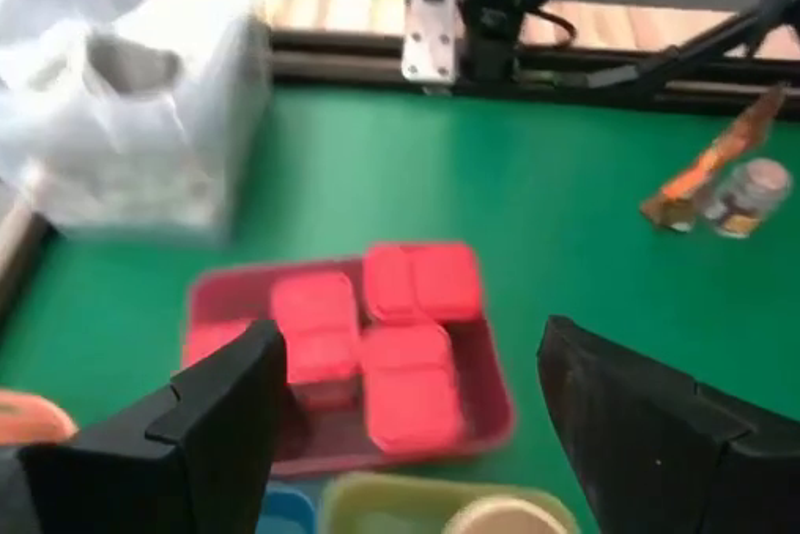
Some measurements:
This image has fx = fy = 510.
Moving the red tray at pixel (230, 303) toward the small jar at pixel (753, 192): is that a move to the left or to the right in this view?
a: left
b: right
=> b: right
gripper needs to avoid the blue tray at pixel (287, 508) — move left or right?
a: right
b: left
=> a: right
With a forward move of 20 cm, do the fingertips end up beyond where they'd be level with the small jar?
a: No
b: Yes
=> a: No
